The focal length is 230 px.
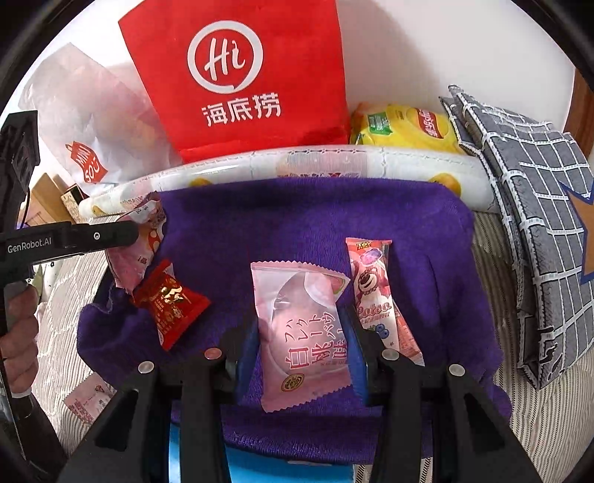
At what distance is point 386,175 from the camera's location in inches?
7.26

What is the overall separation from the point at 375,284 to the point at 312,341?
66 millimetres

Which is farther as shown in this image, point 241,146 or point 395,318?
point 241,146

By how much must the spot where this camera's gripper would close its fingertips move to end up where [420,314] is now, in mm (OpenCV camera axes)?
(83, 7, 14)

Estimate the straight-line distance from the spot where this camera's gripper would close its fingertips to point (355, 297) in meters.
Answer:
0.039

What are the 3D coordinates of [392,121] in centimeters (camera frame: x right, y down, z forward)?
(11.0, -15.8, 22.6)

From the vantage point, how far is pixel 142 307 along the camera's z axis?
16.4cm

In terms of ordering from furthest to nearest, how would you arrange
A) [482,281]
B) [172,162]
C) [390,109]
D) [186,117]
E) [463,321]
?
[172,162] → [390,109] → [186,117] → [482,281] → [463,321]

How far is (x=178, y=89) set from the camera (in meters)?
0.180

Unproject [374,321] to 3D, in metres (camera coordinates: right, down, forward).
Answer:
(0.042, 0.040, 0.123)

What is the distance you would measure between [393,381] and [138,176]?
37.1 cm

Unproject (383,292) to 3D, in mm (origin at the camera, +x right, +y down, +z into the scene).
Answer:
(50, 24, 132)

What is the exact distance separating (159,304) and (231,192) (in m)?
0.127

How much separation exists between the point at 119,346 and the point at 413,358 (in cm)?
24.5

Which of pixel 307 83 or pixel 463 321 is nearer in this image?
pixel 463 321

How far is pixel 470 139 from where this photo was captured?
7.53 inches

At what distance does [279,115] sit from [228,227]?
0.414 feet

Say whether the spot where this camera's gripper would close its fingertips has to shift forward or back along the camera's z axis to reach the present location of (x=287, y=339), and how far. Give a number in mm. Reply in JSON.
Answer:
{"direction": "back", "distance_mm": 37}

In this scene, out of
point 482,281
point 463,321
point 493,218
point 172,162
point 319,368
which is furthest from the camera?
point 172,162

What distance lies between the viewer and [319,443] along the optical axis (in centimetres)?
8.9

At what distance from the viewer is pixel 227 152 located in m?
0.252

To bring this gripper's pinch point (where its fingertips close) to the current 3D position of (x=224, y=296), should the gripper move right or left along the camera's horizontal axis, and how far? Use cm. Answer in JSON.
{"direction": "left", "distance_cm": 6.4}

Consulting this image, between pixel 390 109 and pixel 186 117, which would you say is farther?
pixel 390 109

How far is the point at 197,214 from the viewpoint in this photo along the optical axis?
23.2 cm

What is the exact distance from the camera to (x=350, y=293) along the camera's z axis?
15.9 centimetres

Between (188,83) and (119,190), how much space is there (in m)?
0.184

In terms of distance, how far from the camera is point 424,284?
15.2cm
